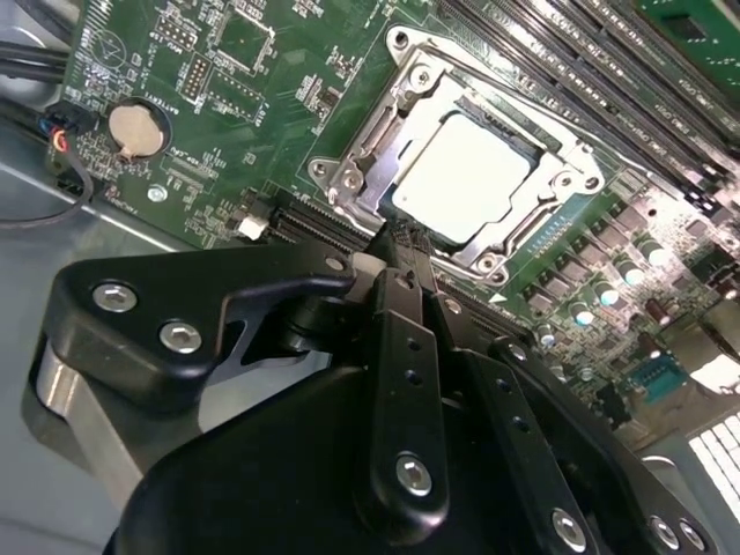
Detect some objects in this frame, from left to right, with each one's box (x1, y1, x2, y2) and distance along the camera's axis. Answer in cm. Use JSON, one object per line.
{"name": "black cable", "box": [0, 145, 95, 231], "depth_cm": 16.3}
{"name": "black cable", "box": [0, 60, 65, 83], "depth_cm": 17.3}
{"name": "black cable", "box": [0, 40, 68, 67], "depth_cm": 17.2}
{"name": "green motherboard", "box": [64, 0, 740, 395], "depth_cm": 16.7}
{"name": "black memory slot", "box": [438, 0, 688, 184], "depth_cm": 17.6}
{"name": "black memory slot", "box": [493, 0, 713, 173], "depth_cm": 17.3}
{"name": "silver capacitor", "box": [536, 324, 556, 348], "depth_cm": 22.0}
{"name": "black memory slot", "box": [552, 0, 732, 151], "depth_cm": 16.8}
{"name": "silver capacitor", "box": [570, 302, 595, 327], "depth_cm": 21.2}
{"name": "silver capacitor", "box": [593, 281, 620, 306], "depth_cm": 20.4}
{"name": "silver capacitor", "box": [616, 260, 645, 286], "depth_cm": 19.8}
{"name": "silver capacitor", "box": [639, 239, 671, 267], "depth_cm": 19.2}

